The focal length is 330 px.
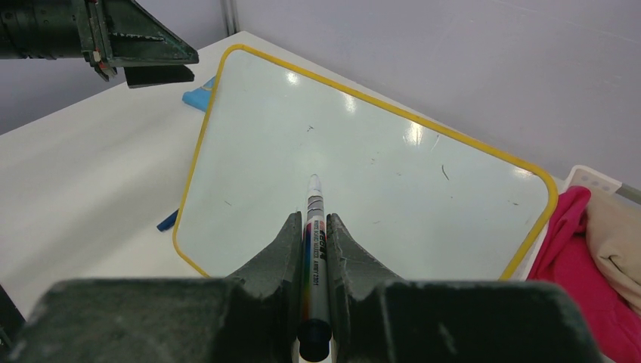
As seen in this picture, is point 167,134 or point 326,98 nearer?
point 326,98

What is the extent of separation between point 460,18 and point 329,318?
621 millimetres

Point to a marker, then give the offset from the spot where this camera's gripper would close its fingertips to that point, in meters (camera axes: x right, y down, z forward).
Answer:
[315,198], offset (0.000, -0.008, 0.022)

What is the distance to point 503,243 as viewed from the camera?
0.251 metres

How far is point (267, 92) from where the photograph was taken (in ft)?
1.114

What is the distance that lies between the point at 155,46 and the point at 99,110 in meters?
0.431

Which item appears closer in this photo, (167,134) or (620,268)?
(620,268)

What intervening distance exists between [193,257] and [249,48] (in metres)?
0.266

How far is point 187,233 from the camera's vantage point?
0.422 m

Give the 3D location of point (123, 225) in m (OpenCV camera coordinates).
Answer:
(-0.287, 0.063, 0.477)

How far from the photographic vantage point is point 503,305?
3.2 cm

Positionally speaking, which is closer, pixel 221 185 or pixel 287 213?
pixel 287 213

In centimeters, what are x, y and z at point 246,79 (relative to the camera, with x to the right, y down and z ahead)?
(-7.7, -11.1, 34.9)

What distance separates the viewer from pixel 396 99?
2.412 feet

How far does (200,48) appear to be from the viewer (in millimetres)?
886

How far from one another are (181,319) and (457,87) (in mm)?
696

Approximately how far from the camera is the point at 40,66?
2.036 feet

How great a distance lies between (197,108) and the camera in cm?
66.2
